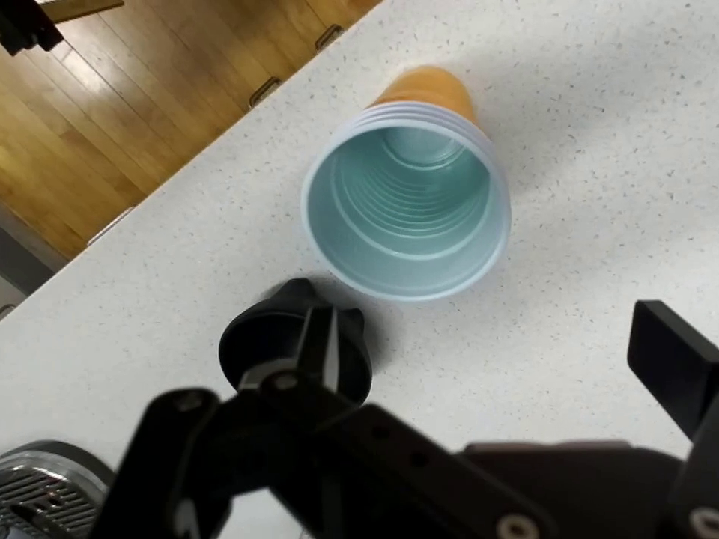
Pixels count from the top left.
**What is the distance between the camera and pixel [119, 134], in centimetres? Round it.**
143 centimetres

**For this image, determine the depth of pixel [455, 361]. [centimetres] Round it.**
48 centimetres

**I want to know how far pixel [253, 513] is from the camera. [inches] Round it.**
27 inches

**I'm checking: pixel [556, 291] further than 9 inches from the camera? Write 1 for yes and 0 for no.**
1

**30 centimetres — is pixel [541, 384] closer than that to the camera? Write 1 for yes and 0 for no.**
0

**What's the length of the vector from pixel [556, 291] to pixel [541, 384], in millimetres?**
104 millimetres

